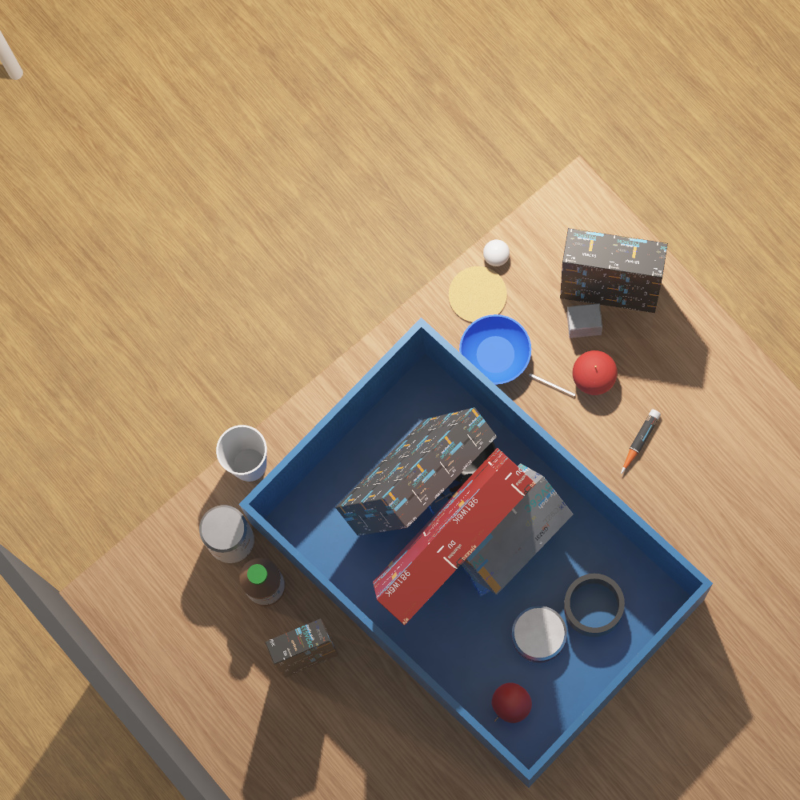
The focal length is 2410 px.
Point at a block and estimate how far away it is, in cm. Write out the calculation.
Pixel: (584, 320)
Edges: (568, 322), (601, 318)
Apparent span = √((601 - 568)² + (322 - 318)²) = 33 px
Physical span ≈ 5.2 cm
Distance from the camera = focal length × physical span / apparent span = 2410 × 5.2 / 33 = 379.8 cm
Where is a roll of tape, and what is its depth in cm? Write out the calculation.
Pixel: (602, 582)
Edges: (594, 574), (594, 636)
Apparent span = 636 - 574 = 62 px
Physical span ≈ 9.6 cm
Distance from the camera = focal length × physical span / apparent span = 2410 × 9.6 / 62 = 373.2 cm
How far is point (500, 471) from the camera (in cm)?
344.9
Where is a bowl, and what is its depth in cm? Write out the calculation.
Pixel: (497, 347)
Edges: (472, 322), (523, 369)
Apparent span = √((523 - 472)² + (369 - 322)²) = 69 px
Physical span ≈ 11.0 cm
Distance from the camera = focal length × physical span / apparent span = 2410 × 11.0 / 69 = 384.2 cm
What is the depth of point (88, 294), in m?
4.59
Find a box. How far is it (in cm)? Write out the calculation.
Pixel: (518, 535)
Edges: (468, 571), (550, 485)
Apparent span = √((550 - 468)² + (571 - 485)²) = 119 px
Physical span ≈ 18.0 cm
Distance from the camera = focal length × physical span / apparent span = 2410 × 18.0 / 119 = 364.5 cm
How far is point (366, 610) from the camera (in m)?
3.76
